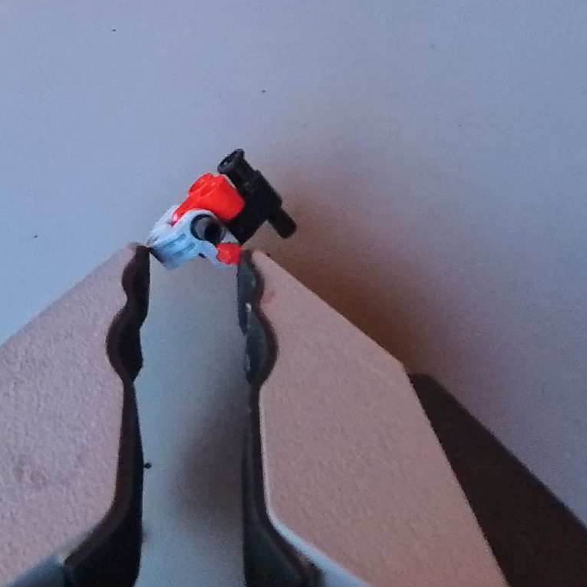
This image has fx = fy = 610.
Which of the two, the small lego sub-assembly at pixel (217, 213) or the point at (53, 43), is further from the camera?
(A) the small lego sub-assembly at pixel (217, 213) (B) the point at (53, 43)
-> (B)
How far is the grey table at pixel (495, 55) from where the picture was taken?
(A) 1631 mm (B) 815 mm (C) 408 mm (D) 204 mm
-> (D)
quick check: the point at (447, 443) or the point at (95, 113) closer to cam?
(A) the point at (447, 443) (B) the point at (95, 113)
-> (A)
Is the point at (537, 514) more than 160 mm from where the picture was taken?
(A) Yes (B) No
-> (B)
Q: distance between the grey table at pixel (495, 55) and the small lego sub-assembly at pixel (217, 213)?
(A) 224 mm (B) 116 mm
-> (B)
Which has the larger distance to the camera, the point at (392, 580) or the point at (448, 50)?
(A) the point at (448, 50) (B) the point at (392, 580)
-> (A)
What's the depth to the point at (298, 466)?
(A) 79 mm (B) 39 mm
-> (A)
